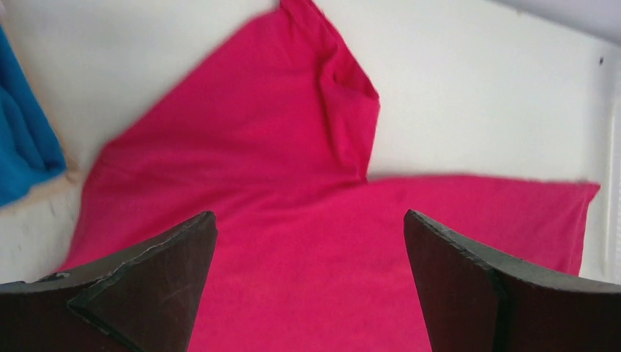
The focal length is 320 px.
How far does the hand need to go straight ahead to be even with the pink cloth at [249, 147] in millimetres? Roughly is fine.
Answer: 104 millimeters
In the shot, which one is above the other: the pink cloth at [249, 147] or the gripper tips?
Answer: the pink cloth at [249, 147]
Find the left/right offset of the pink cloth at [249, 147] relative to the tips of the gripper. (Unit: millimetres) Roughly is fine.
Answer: 49 millimeters to the left
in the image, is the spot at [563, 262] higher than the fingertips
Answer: no
